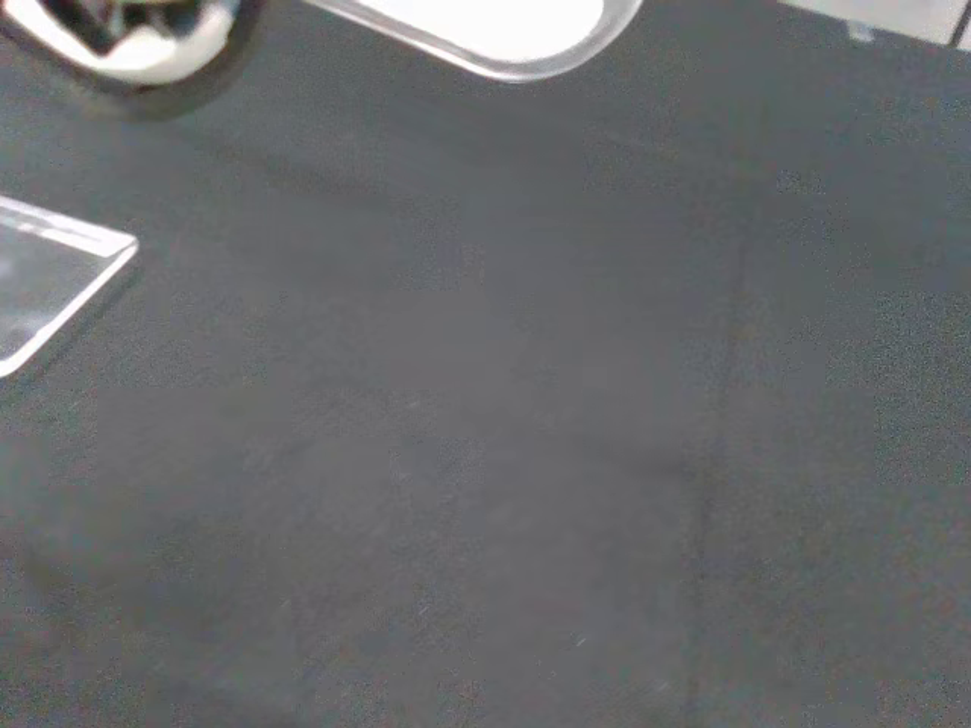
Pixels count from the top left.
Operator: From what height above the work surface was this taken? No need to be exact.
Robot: 274 mm
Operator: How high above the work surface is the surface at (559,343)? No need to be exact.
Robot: 0 mm
